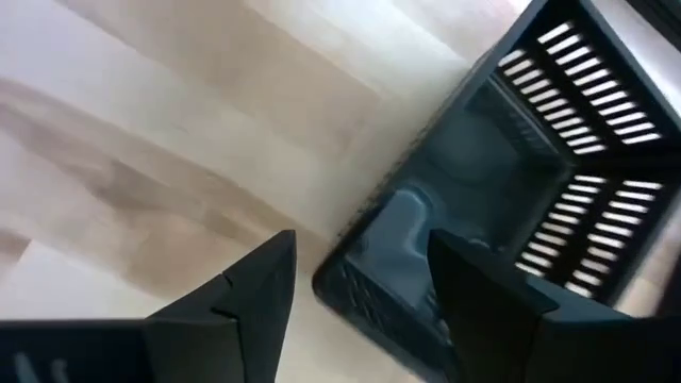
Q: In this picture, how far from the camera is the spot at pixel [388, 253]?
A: 18.2 cm
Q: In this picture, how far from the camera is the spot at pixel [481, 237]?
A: 19.7 cm
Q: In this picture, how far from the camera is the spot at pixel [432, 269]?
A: 10.3 cm
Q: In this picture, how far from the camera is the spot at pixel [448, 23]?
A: 18.8 cm
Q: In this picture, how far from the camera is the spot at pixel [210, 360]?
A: 4.9 cm
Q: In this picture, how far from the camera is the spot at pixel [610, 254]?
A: 17.1 cm
